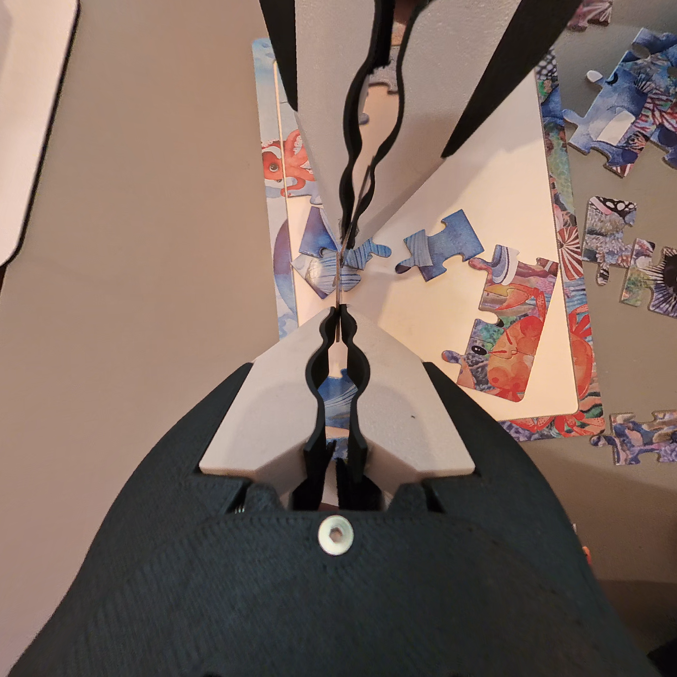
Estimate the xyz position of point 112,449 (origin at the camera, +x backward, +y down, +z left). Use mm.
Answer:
(-193, 75, 154)

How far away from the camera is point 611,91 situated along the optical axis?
0.204 metres

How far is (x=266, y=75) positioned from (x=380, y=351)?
0.749 ft

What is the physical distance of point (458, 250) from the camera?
0.656 ft

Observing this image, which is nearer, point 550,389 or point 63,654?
point 63,654

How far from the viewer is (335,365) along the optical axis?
19.7cm

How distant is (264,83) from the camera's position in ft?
0.667

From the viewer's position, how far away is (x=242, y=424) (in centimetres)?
7.4

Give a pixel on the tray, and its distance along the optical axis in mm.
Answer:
(458, 183), 202 mm

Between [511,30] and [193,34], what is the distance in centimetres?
23.9

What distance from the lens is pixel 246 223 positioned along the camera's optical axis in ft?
0.656

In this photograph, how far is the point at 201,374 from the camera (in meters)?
0.196

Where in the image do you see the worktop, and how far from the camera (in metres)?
(146, 256), 0.199 metres

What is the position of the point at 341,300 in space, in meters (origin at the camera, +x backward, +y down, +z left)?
(-0.198, -0.026, -0.002)

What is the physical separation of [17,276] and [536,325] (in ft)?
1.190

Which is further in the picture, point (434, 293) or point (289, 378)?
point (434, 293)

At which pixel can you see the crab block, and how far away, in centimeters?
[509, 329], 19.8 centimeters

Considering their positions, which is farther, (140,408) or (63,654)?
(140,408)

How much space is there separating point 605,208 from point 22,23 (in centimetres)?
43.1

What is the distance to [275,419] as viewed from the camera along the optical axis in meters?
0.075
